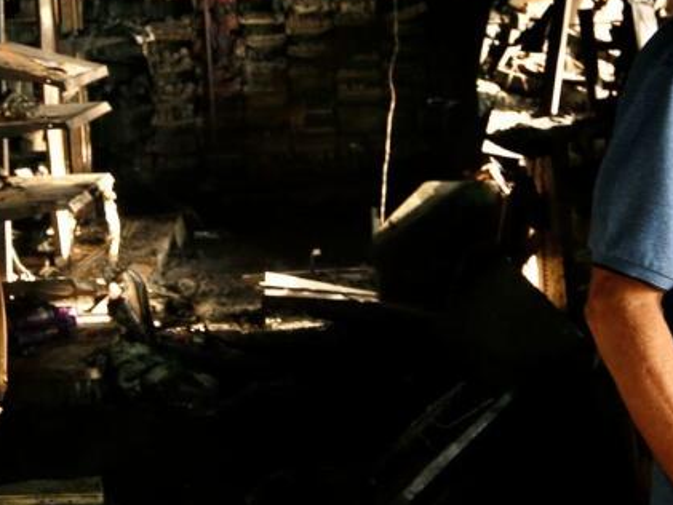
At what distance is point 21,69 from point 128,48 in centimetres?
509

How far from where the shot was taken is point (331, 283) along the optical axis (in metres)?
7.13

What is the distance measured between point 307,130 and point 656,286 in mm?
9596

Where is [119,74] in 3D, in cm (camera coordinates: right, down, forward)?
(-172, -142, 1114)

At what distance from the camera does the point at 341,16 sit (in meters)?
11.1

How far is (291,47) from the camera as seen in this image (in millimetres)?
11121

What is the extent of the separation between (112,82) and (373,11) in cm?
214

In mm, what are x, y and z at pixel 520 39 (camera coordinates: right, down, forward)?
(1189, -1380, 8979)

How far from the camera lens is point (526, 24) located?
895 cm

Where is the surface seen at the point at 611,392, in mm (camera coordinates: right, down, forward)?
(843, 427, 4278)

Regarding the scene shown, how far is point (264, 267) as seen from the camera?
9.23 metres

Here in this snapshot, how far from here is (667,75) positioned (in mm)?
1724

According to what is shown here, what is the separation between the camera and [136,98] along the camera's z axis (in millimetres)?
11154

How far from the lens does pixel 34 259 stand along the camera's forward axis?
23.4 feet

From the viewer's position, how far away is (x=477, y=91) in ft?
28.3

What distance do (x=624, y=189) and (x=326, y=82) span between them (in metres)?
9.52
